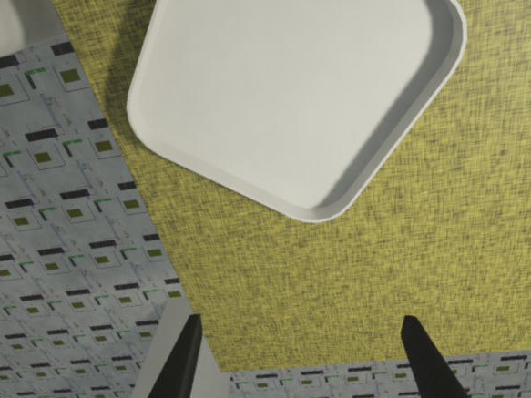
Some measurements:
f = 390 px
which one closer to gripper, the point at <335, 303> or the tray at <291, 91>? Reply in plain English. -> Among the point at <335, 303> and the tray, the end effector's fingertips are closer to the tray.
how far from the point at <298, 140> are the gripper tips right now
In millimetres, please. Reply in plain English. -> The distance separating the point at <298, 140> from the fingertips is 310 mm.
